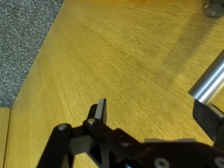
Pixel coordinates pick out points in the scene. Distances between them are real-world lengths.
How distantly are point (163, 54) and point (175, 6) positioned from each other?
0.083 meters

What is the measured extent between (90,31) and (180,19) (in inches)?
11.91

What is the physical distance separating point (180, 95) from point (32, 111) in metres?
0.635

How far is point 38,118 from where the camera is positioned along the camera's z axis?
1.953ft

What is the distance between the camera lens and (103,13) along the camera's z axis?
452 mm

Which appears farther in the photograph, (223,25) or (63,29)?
(63,29)

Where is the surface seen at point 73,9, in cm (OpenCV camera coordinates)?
(-17.1, -32.8, 70.9)

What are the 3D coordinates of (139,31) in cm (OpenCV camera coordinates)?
(5.2, -10.0, 30.2)

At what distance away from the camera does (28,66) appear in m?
1.022

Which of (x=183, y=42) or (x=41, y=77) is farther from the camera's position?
(x=41, y=77)

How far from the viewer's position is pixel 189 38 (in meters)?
0.215

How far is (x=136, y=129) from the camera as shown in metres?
0.235

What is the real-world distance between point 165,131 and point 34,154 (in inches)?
18.33

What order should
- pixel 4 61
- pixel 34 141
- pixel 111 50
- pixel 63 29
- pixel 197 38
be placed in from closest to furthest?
pixel 197 38 → pixel 111 50 → pixel 34 141 → pixel 63 29 → pixel 4 61

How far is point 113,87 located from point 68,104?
17.9 centimetres

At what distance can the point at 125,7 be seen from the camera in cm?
37.1

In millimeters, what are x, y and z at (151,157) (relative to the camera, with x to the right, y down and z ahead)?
(19, 35, 76)

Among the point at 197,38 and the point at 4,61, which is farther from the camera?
the point at 4,61

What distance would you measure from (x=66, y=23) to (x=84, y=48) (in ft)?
1.028

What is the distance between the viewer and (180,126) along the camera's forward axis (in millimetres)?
187

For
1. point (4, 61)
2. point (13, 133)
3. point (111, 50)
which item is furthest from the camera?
point (4, 61)

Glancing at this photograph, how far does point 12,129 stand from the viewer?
33.87 inches

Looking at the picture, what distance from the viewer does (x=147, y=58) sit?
0.263m
